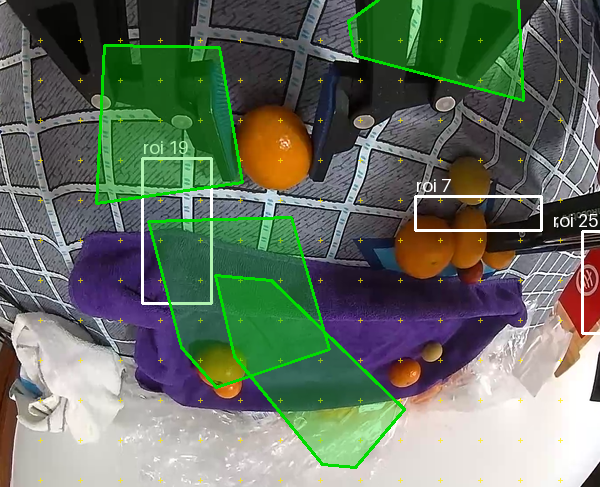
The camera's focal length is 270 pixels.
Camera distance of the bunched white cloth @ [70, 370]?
15.2 cm
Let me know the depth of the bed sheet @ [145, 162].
10.9 cm
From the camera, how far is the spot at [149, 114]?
9.6 cm
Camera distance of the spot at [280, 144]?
9.5 cm
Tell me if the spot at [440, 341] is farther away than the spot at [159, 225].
Yes
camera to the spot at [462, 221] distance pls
15.3 cm
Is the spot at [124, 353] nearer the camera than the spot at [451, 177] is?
No
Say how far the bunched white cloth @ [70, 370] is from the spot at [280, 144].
24.5 cm
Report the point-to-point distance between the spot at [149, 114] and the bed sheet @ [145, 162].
2.4 cm
